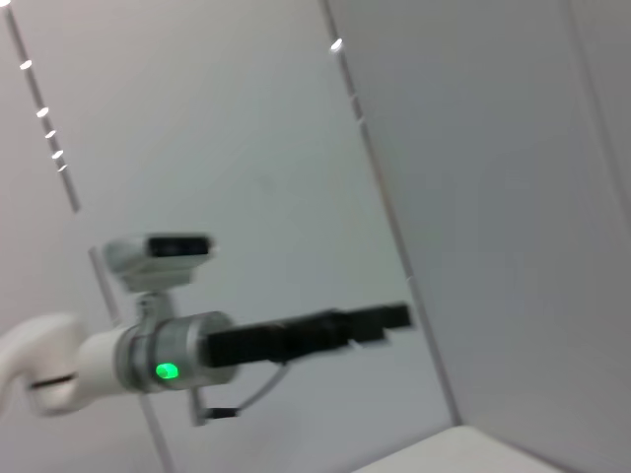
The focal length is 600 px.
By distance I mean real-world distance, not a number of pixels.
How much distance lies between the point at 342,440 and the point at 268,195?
350 millimetres

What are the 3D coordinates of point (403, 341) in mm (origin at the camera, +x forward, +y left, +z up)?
(856, -117, -149)

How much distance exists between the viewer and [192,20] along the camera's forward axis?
0.753 metres

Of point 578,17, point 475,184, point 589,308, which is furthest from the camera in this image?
point 475,184

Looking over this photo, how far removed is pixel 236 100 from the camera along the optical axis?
0.772 meters

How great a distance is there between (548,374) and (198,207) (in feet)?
1.486

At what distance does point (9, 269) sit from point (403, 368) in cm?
52.2

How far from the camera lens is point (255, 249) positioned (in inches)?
30.50

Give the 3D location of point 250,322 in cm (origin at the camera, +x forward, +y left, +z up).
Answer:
(77.5, 9.3, -11.0)

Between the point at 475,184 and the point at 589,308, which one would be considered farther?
the point at 475,184

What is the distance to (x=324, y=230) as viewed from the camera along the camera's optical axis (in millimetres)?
814

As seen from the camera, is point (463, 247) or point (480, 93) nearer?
point (480, 93)

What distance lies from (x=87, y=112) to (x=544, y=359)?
594mm

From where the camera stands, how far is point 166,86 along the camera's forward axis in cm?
74.5

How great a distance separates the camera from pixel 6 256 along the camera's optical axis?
67.4 cm

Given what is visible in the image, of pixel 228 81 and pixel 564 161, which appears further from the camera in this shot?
pixel 228 81

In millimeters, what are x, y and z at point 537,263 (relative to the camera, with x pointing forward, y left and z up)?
(612, -220, -26)

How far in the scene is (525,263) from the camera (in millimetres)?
628

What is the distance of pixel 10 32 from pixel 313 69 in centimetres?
37.4

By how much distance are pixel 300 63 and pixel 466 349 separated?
1.454 feet

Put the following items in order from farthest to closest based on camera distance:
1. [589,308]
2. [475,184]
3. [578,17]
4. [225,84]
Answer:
[225,84]
[475,184]
[589,308]
[578,17]

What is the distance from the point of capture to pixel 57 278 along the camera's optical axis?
27.13 inches

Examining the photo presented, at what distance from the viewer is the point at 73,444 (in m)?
0.696
